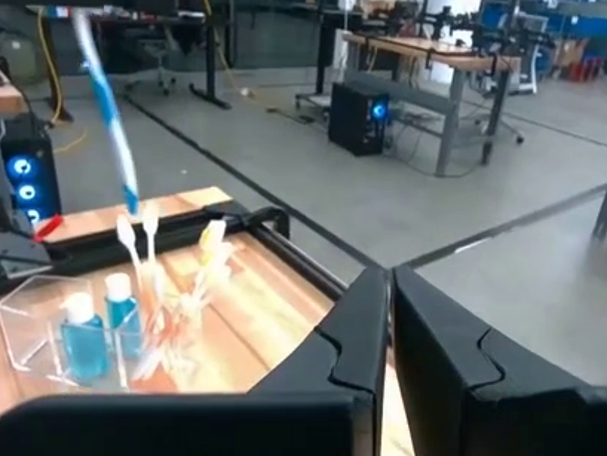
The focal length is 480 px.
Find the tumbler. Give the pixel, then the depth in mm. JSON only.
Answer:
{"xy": [58, 327], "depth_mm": 478}

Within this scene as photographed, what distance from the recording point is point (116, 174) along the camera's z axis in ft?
10.16

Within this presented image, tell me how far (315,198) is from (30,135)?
153.3cm

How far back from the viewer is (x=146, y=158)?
3401 millimetres

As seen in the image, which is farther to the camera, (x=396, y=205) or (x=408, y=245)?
(x=396, y=205)

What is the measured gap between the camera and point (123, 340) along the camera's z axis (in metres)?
0.47

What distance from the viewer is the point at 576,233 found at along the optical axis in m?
2.76

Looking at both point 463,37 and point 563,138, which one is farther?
point 563,138

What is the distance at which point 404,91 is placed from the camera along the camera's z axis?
3.51m

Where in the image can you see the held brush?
[110, 119]

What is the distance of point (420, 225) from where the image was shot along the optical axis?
2.75 metres

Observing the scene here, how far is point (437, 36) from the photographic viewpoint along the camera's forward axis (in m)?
3.66

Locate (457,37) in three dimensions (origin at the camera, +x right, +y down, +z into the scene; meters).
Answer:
(1.213, -1.494, 3.643)

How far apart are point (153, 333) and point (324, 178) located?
2864mm

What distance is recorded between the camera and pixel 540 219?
2903mm

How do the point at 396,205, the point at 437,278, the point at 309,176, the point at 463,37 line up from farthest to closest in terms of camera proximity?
the point at 463,37 > the point at 309,176 > the point at 396,205 > the point at 437,278

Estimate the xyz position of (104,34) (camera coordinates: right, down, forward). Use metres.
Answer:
(-1.817, -1.777, 4.550)

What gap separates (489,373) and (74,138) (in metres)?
3.99

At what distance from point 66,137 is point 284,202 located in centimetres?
183.4
